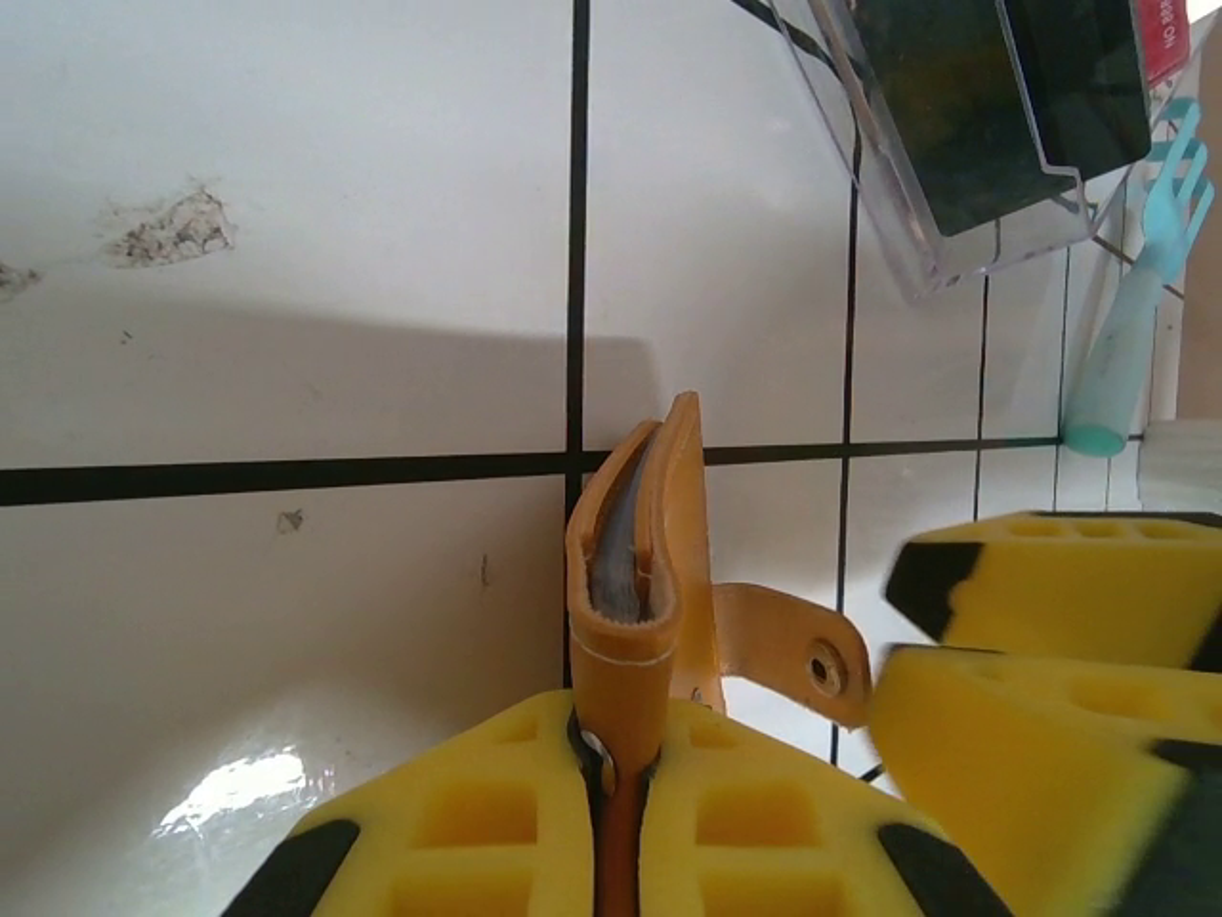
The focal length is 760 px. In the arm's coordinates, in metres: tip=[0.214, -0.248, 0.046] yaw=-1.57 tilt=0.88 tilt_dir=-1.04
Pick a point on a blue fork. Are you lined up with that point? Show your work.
Blue fork: at (1100, 405)
Going straight down, the gripper lands at: (443, 667)
Error right in the picture ≈ 0.332 m
Error up in the picture ≈ 0.044 m
Picture right, in the arm's axes = (cos(yaw), sin(yaw)) = (cos(-1.57), sin(-1.57)) = (0.001, -1.000)
Picture up, in the arm's axes = (-sin(yaw), cos(yaw)) = (1.000, 0.001)
Move = error right × picture right + error up × picture up = 0.332 × (0.001, -1.000) + 0.044 × (1.000, 0.001) = (0.044, -0.332) m
Target = tip + move = (0.214, -0.248) + (0.044, -0.332) = (0.258, -0.580) m
Distance to move = √(0.044² + (-0.332)²) = 0.335 m
Lined up (within 0.02 m)? 0.335 ≥ 0.02, so no
